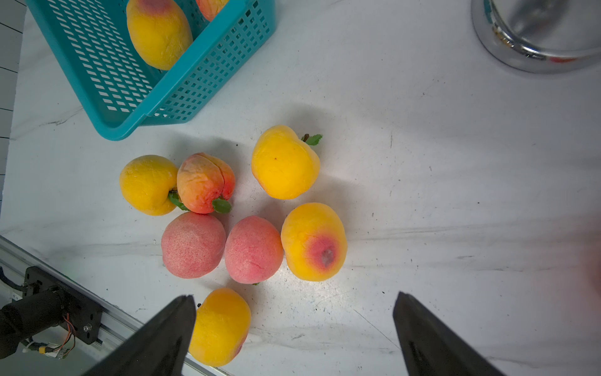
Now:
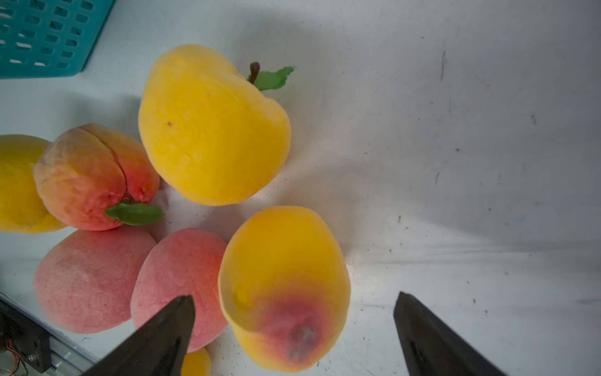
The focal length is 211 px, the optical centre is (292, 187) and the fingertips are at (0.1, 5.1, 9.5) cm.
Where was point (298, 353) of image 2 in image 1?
[325, 263]
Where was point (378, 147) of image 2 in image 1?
[362, 176]
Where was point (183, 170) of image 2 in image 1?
[277, 178]
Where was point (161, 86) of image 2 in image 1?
[273, 142]
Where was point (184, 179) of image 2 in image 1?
[276, 182]
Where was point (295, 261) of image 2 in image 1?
[324, 222]
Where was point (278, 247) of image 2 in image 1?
[316, 216]
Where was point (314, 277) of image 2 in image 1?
[332, 230]
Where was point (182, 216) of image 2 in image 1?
[243, 212]
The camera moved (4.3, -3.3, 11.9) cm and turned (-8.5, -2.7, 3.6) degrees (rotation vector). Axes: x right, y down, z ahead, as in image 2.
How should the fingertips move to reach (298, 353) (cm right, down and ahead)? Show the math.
Same point in image 1: (325, 263)
Lens distortion: small
Corrected for the turn = (325, 263) rotated by (8.5, 2.7, -3.6) degrees = (337, 227)
Disparity in y = 227 − 353 = -126 px
Pixels from centre = 227 − 187 = 40 px
Depth = (focal length × move down − pixels from centre × move ahead) ÷ disparity = (211 × (-3.3) − 40 × 11.9) ÷ (-126) = (-696.3 − 476) ÷ (-126) = -1172.3 ÷ (-126) = 9.3 cm
Right of the camera ≈ 0.3 cm
Down from the camera ≈ 6.8 cm
From the fingertips = (right, down, depth) − fingertips = (0.3, 6.8, 9.3) − (0.1, 5.1, 9.5) = (0.2, 1.7, -0.2) cm
Between the fingers? maybe
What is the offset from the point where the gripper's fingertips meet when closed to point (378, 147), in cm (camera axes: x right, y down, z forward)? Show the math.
Same point in image 1: (362, 176)
Lens distortion: small
Corrected for the turn = (362, 176) rotated by (8.5, 2.7, -3.6) degrees = (373, 139)
Disparity in y = 139 − 147 = -8 px, too small to triangulate
Estimated depth ≈ 13.2 cm
Right of the camera = (x − centre x) × depth ÷ focal length = (378 − 292) × 13.2 ÷ 211 = 5.4 cm
Down from the camera = (y − centre y) × depth ÷ focal length = (147 − 187) × 13.2 ÷ 211 = -2.5 cm
From the fingertips = (right, down, depth) − fingertips = (5.4, -2.5, 13.2) − (0.1, 5.1, 9.5) = (5.3, -7.6, 3.7) cm
Between the fingers? no
